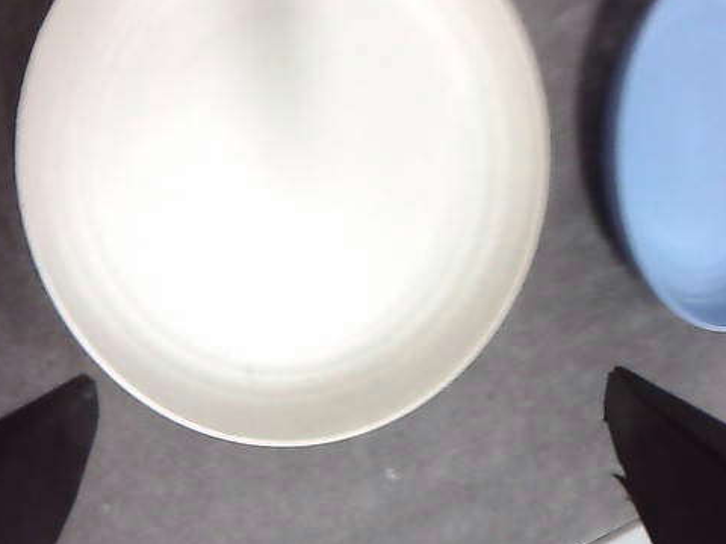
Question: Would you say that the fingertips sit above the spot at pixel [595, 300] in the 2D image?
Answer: nope

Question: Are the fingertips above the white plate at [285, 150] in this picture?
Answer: nope

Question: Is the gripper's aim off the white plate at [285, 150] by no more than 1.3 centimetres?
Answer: nope

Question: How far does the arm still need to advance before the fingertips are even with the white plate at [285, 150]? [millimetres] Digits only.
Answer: 149

